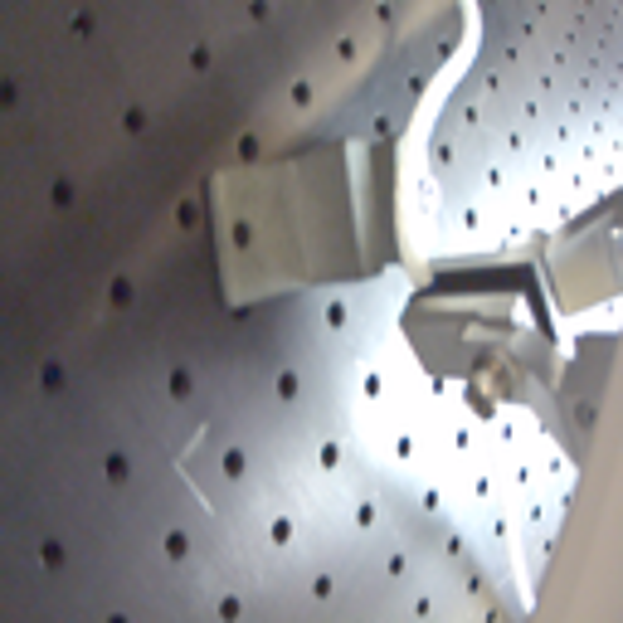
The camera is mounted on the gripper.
So how far away from us is the spot at pixel [104, 571] in this picture in millimetres? Return JSON. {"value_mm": 123}
The spot at pixel [75, 75] is how far from the camera in millimetres? Return JSON. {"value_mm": 117}
Distance from the spot at pixel [406, 187] to the spot at pixel [17, 245] in millimetres? Return JSON. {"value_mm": 102}
Find the distance between the spot at pixel [17, 245] and the camera. Give it in millimetres. Return JSON. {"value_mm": 110}
Of the spot at pixel [406, 187] and the spot at pixel [323, 289], which one is farther from the camera? Return JSON. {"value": "spot at pixel [323, 289]"}
